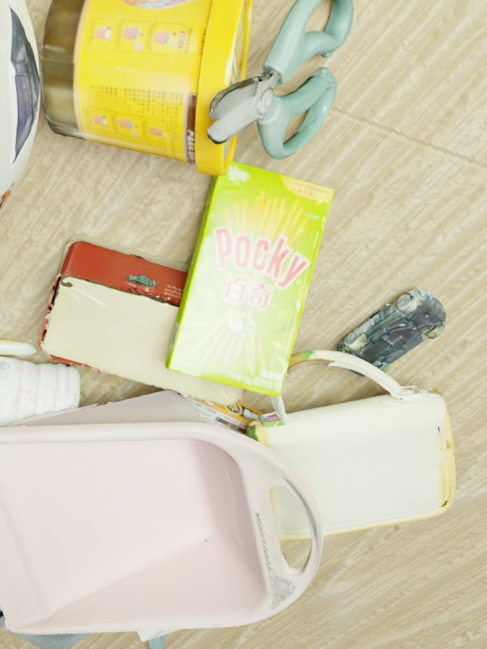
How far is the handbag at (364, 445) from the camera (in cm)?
68.2
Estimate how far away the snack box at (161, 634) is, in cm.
81.2
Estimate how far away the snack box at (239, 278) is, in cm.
59.8
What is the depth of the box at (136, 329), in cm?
65.0
